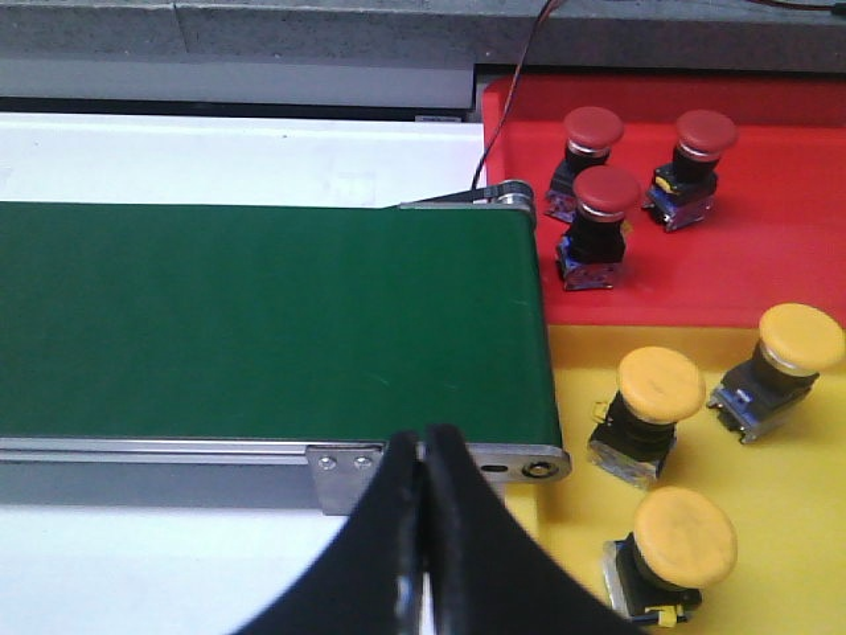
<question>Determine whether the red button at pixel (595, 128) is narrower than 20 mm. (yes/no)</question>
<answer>No.</answer>
